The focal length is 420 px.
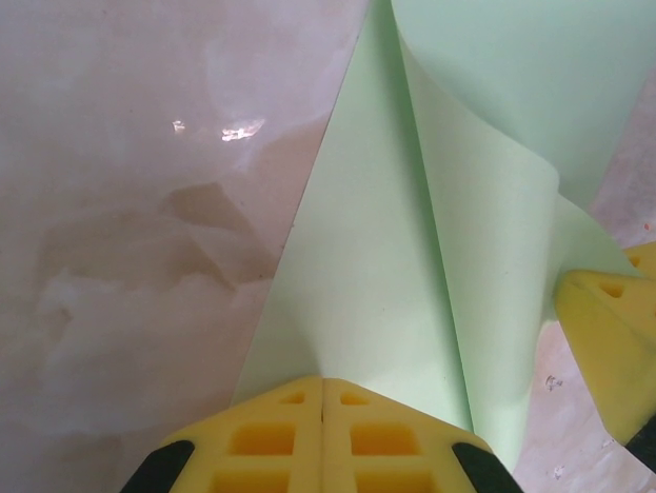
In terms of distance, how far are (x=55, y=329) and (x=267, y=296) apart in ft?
0.116

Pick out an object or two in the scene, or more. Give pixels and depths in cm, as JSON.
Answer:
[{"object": "desk", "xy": [127, 203], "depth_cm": 6.3}]

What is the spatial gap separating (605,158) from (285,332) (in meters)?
0.114

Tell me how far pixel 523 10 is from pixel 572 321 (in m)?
0.075

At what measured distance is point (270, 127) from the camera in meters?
0.072

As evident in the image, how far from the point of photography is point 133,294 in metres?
0.067

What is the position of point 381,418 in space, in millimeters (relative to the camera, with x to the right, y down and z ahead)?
(9, 30, 72)

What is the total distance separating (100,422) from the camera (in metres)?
0.070

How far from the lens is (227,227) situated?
72mm

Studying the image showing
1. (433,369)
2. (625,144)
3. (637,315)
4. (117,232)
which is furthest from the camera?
(625,144)

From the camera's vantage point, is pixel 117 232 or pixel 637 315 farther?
pixel 637 315

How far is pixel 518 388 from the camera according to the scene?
0.115m

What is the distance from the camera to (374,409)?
0.075 m

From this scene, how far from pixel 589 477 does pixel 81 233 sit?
0.238m

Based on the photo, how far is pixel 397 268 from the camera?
95mm

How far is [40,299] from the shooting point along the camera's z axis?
60 mm

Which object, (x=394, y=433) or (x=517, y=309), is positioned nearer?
(x=394, y=433)

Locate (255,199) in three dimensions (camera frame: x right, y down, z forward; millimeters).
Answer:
(-13, -8, 74)
